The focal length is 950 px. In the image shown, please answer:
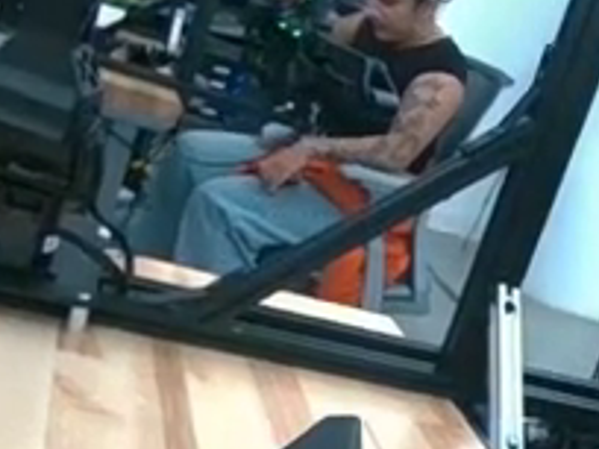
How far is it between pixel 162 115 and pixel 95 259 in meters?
1.240

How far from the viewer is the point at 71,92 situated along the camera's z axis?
0.637 metres

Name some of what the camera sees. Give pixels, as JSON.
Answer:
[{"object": "seated person", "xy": [415, 63]}]

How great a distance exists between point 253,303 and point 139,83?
1.331 m

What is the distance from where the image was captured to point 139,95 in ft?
6.321

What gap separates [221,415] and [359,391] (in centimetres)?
14.1

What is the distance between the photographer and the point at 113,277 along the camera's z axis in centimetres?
72.1

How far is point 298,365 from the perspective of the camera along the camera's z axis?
0.729 meters

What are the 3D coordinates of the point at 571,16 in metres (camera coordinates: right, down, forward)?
(0.200, -0.153, 0.693)

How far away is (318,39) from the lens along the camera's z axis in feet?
6.795

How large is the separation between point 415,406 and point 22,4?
1.285 ft

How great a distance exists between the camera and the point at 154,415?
587 millimetres

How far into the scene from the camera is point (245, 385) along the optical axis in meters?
0.667

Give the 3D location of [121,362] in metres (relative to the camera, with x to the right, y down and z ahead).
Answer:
(-0.116, 0.093, 0.647)

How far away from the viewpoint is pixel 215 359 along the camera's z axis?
698 mm
